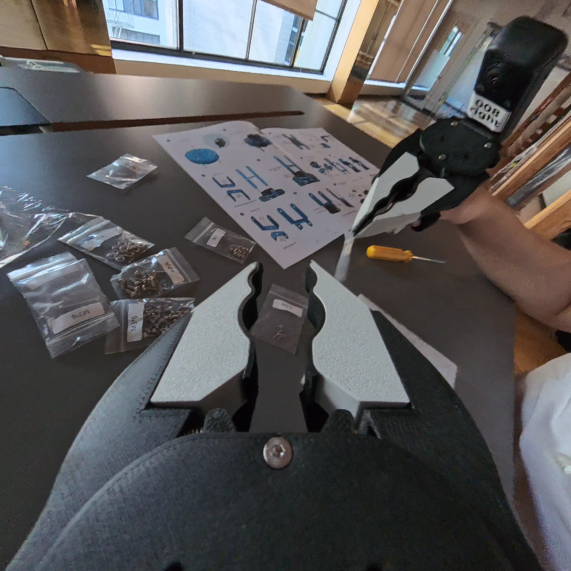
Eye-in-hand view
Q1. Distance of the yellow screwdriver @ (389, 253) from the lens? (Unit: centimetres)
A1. Roughly 32.1 centimetres

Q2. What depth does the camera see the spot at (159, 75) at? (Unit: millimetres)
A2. Roughly 2825 millimetres

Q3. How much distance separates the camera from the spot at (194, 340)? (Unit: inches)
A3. Roughly 3.2 inches

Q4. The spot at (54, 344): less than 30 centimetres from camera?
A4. Yep

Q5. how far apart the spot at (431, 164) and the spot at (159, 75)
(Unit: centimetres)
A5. Roughly 384.7 centimetres

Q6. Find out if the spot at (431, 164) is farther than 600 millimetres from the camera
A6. Nope

